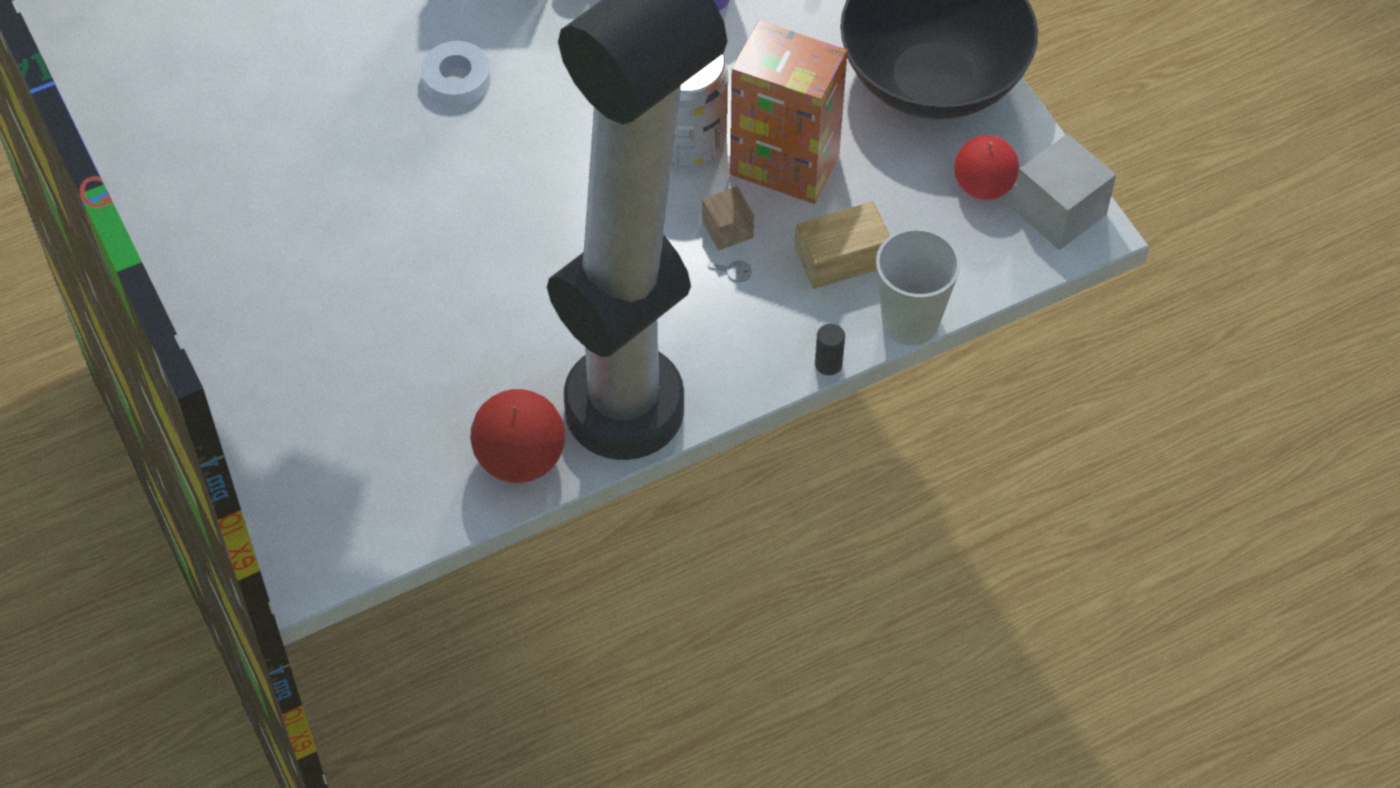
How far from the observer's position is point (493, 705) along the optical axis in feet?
10.080

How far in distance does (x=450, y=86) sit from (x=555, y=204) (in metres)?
0.167

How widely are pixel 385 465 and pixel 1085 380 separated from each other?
4.361 ft

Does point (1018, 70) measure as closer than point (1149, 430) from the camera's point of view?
Yes

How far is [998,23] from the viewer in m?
2.487

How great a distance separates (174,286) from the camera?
2.357 m

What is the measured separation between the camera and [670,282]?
2.096 m

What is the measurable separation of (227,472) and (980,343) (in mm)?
1617

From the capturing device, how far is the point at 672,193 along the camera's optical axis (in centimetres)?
241.5

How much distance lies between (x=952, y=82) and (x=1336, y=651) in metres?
1.037

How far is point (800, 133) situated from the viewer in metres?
2.326

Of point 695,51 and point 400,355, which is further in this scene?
point 400,355

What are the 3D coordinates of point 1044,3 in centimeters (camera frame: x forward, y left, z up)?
(366.5, -50.1, 56.8)

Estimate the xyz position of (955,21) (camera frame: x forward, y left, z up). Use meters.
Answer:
(2.509, -0.254, 0.371)

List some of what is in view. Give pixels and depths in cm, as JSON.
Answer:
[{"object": "cube", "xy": [727, 218], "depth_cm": 235.4}, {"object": "box", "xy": [786, 111], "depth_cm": 230.8}]

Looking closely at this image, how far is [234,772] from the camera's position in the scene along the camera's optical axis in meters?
3.025

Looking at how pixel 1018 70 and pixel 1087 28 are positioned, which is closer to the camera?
pixel 1018 70

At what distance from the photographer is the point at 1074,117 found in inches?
139.92
